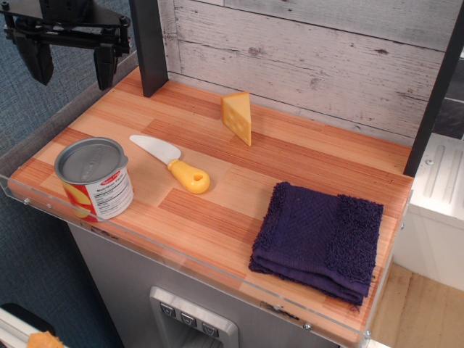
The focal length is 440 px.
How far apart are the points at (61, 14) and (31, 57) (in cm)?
5.1
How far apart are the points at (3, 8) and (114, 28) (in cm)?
8.4
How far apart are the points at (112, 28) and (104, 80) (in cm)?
4.5
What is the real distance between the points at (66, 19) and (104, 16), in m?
0.030
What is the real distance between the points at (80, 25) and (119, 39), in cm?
3.3
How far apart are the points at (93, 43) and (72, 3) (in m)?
0.039
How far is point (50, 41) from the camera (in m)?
0.363
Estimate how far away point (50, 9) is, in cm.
33.3
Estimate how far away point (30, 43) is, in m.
0.354
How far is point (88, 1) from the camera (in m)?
0.364
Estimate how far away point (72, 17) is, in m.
0.339
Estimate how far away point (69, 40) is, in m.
0.362
